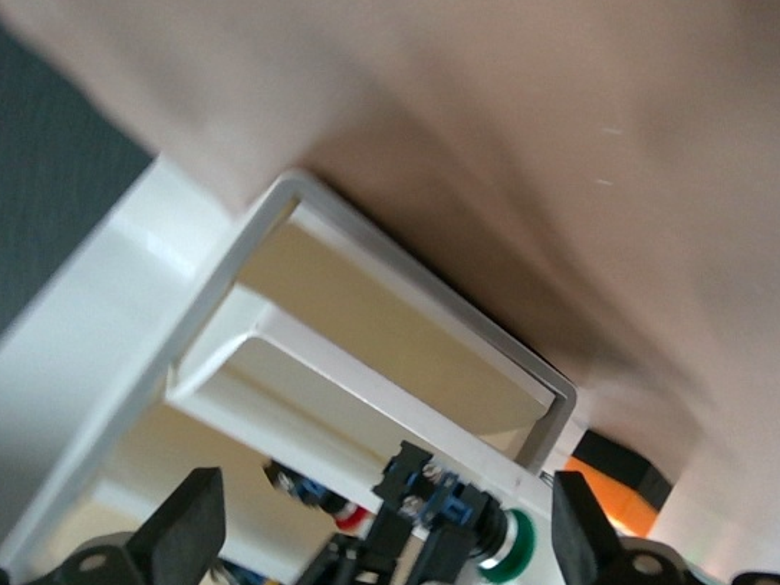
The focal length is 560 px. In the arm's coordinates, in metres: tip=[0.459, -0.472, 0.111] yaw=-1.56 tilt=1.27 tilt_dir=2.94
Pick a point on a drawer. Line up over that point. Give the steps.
Drawer: pixel (433, 298)
Going straight down, the gripper lands at: (580, 191)
Offset right in the picture ≈ -0.049 m
Offset up in the picture ≈ -0.202 m
Picture right, in the arm's axes = (cos(yaw), sin(yaw)) = (cos(-1.56), sin(-1.56)) = (0.011, -1.000)
Picture up, in the arm's axes = (-sin(yaw), cos(yaw)) = (1.000, 0.011)
Move = offset right × picture right + offset up × picture up = -0.049 × (0.011, -1.000) + (-0.202) × (1.000, 0.011) = (-0.203, 0.047) m
Target = tip + move = (0.459, -0.472) + (-0.203, 0.047) = (0.256, -0.425) m
Length of the move = √((-0.203)² + 0.047²) = 0.208 m
Lined up already (within 0.02 m)? 0.208 ≥ 0.02, so no
